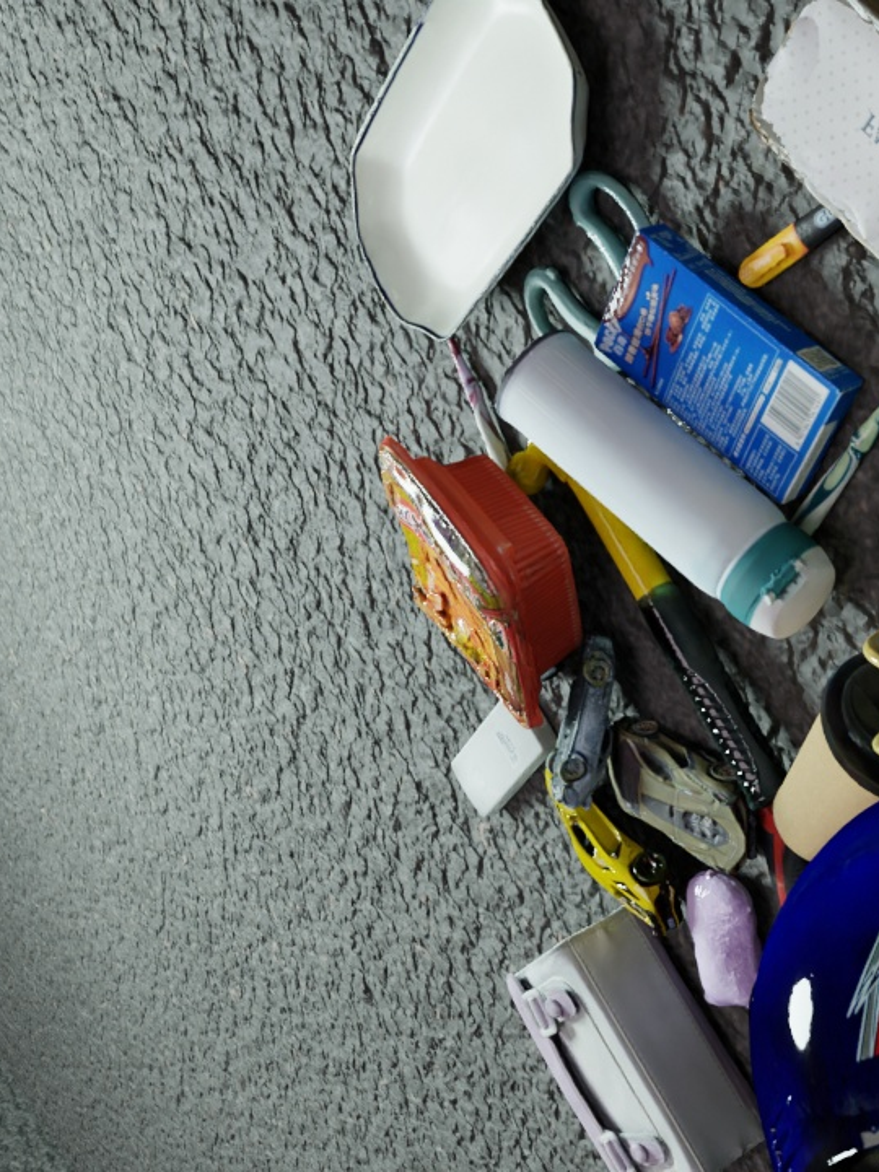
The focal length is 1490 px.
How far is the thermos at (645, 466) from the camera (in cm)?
86.9
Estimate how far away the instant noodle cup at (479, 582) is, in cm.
102.2
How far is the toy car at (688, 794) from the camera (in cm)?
100.8
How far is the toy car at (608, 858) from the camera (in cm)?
106.8
